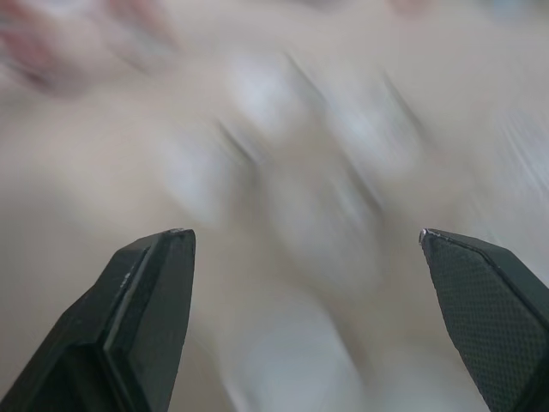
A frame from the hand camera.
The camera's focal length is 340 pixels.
For the surface at 261,154 and the surface at 153,318, how much farther from the camera is the first? (in cm)
Answer: 22
Which of the two, the surface at 318,104 or the surface at 502,296, is further from the camera?
Answer: surface at 318,104
Does the surface at 479,372 sit beyond the 3 centimetres mark from the camera? Answer yes or no.
Answer: yes
Say the depth of the surface at 121,317. (in cm)
Answer: 6
Give me the depth of the surface at 493,273. (in cm)
Answer: 7
